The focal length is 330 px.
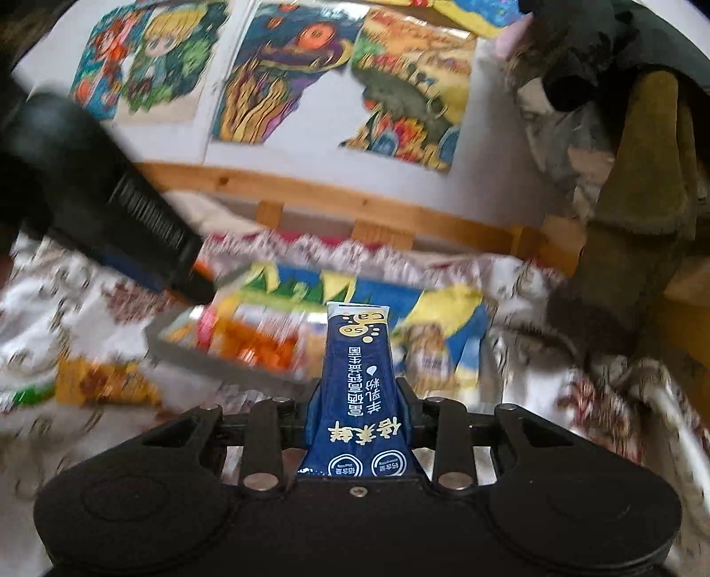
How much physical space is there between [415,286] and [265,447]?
0.42 m

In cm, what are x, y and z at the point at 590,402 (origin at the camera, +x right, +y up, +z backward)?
(23.1, -9.6, -26.2)

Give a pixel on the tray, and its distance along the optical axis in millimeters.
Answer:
(213,360), 277 millimeters

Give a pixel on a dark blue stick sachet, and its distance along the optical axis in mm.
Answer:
[360,369], 131 mm

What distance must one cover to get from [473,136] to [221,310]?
604 mm

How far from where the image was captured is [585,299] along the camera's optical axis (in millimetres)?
264

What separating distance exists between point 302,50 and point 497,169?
50.5 centimetres

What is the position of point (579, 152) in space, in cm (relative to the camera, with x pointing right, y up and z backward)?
(32.9, 23.1, -37.5)

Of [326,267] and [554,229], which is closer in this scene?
[326,267]

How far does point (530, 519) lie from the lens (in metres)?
0.04

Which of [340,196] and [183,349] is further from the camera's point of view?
[340,196]

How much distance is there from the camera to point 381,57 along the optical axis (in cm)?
56.3

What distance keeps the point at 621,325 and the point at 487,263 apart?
273 millimetres

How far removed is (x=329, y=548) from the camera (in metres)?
0.04

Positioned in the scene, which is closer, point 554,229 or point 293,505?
point 293,505

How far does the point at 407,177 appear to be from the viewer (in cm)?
65.2

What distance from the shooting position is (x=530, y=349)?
13.74 inches

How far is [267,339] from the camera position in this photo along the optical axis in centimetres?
30.3

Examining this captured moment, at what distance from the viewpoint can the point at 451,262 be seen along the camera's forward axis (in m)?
0.57

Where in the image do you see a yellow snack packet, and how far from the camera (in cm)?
[102,382], 22.6 cm
